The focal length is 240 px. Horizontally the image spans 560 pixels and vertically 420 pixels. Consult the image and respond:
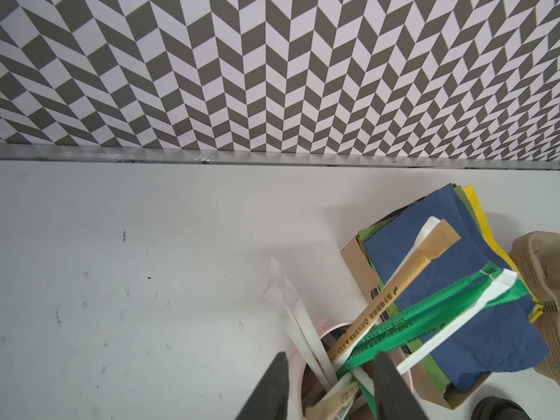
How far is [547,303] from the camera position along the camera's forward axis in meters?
0.270

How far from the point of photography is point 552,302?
0.872 feet

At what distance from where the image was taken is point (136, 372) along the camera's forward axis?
0.267 m

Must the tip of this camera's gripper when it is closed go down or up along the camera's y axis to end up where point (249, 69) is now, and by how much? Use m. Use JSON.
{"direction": "up", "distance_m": 0.206}

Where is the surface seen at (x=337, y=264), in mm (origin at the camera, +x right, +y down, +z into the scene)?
(87, 76, 330)

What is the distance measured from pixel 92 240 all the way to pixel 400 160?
0.489m

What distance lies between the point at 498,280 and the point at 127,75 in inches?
15.02

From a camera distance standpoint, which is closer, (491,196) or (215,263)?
(215,263)

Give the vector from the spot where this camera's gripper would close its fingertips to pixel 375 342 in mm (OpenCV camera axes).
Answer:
(66, 52, 97)

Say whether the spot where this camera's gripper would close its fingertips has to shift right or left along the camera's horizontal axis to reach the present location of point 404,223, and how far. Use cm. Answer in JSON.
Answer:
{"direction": "right", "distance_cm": 14.5}

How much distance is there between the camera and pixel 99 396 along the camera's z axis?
10.17 inches

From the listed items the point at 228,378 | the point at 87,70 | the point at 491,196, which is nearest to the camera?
the point at 228,378

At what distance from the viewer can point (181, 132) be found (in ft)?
1.180

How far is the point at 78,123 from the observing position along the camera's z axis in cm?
34.4

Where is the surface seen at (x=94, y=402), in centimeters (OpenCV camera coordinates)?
(-17.9, 17.7, 25.6)

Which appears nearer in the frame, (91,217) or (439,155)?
(91,217)

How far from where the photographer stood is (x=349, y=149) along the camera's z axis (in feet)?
1.325

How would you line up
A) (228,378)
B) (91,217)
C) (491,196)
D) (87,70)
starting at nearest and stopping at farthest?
(228,378) < (87,70) < (91,217) < (491,196)

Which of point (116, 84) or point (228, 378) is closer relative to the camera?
point (228, 378)

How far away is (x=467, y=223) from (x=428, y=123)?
18.4 cm

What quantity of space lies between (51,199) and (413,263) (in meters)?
0.422

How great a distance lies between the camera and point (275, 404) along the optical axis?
64 millimetres

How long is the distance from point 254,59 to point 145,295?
282 millimetres

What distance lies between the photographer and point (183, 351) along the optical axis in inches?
10.86

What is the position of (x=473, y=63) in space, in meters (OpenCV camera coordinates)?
(0.254, -0.183, 0.281)

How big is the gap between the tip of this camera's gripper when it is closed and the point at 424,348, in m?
0.126
